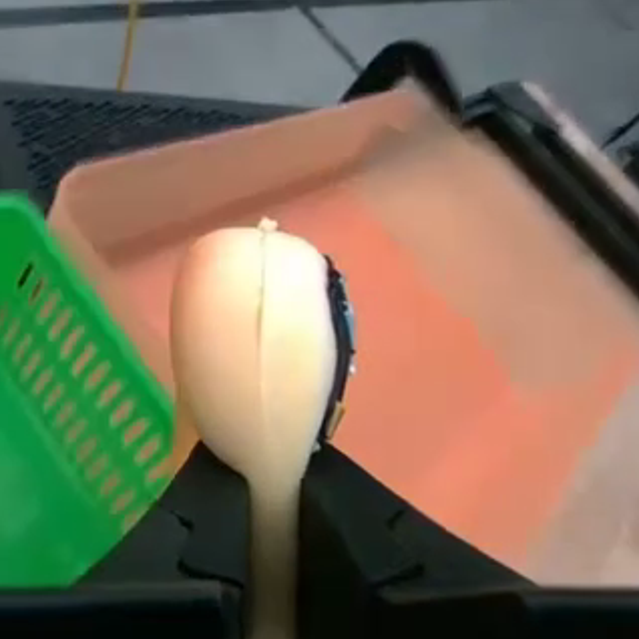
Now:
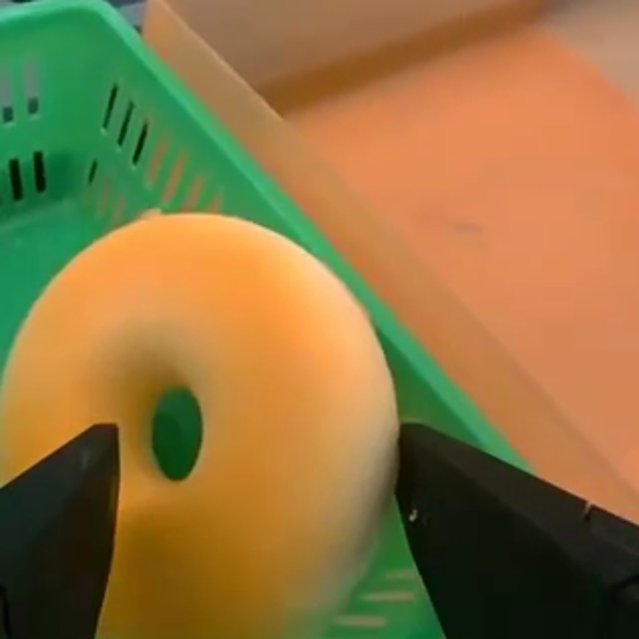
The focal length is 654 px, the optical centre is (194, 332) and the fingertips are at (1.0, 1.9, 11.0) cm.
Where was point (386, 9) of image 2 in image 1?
[229, 184]
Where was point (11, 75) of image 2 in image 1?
out of view
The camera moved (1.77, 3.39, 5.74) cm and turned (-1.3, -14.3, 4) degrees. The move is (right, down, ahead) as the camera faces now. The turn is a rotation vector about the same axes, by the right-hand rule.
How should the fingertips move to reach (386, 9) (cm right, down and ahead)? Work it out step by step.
Same point in image 1: (229, 184)
Lens distortion: small
With the camera's turn undone = (229, 184) rotated by (1.3, 14.3, -4) degrees = (387, 153)
Disparity in y = 153 - 9 = 144 px
Pixels from centre = 153 - 332 = -179 px
Depth = (focal length * move down - pixels from centre * move ahead) / disparity = (654 * 3.39 - (-179) * 5.74) / 144 = (2217.06 - (-1027.46)) / 144 = 3244.52 / 144 = 22.5 cm
Right of the camera ≈ 6.7 cm
Down from the camera ≈ -11.2 cm
Offset = (right, down, depth) - fingertips = (6.7, -11.2, 22.5) - (1.0, 1.9, 11.0) = (5.7, -13.1, 11.5) cm
Would closing now pinch that exact spot? no
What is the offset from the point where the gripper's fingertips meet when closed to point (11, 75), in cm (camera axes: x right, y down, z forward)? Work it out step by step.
Same point in image 1: out of view, so can't triangulate
Depth ≈ 15.0 cm
Right of the camera = (x - centre x) * depth / focal length = (11 - 194) * 15.0 / 654 = -4.2 cm
Down from the camera = (y - centre y) * depth / focal length = (75 - 332) * 15.0 / 654 = -5.9 cm
Offset = (right, down, depth) - fingertips = (-4.2, -5.9, 15.0) - (1.0, 1.9, 11.0) = (-5.2, -7.8, 4.0) cm
Would closing now pinch that exact spot? no
